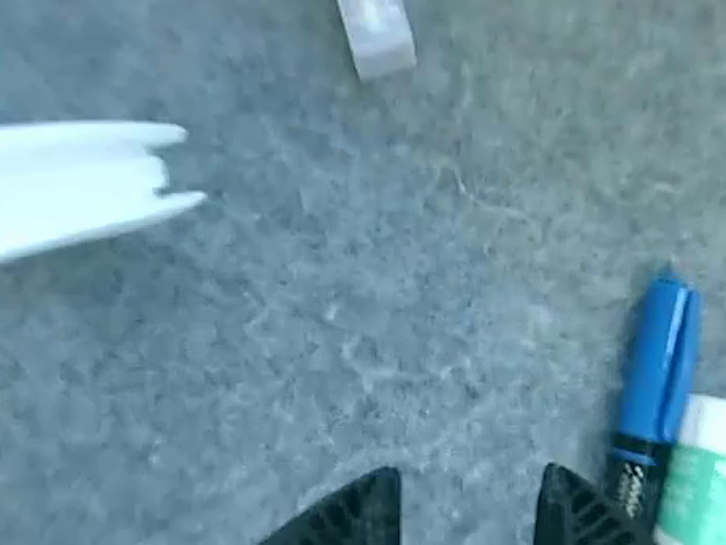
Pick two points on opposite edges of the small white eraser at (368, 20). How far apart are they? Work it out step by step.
Real size ~ 1.6 cm
Edges: (345, 27), (404, 10)
Size in the image = sqrt((404 - 345)**2 + (27 - 10)**2) = 61 px
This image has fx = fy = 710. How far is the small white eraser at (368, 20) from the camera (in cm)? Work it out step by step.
Distance from the camera = focal length * real size / size in the image = 710 * 1.6 / 61 = 18.6 cm
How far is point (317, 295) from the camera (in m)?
0.187
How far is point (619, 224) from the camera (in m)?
0.187
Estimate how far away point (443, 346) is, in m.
0.185
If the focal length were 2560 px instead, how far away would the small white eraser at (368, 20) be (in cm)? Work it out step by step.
Distance from the camera = focal length * real size / size in the image = 2560 * 1.6 / 61 = 67.1 cm
